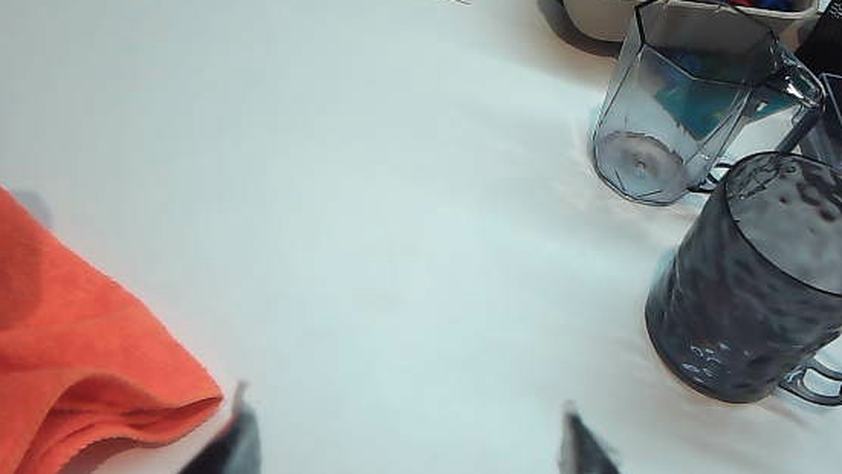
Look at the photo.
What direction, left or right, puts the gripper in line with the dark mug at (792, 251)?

Looks like right.

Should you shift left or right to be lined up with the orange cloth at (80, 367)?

Left.

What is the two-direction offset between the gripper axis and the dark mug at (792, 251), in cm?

Move the gripper 16.3 cm right and 14.0 cm down.

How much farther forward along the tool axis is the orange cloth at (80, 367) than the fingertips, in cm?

Around 12.3 cm forward.

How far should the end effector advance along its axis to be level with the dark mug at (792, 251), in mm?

Roughly 209 mm.

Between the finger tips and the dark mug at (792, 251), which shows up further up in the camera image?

The dark mug at (792, 251) is further up in the camera image.

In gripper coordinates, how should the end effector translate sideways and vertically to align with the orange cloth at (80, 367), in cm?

It's 14.6 cm left and 13.3 cm down.

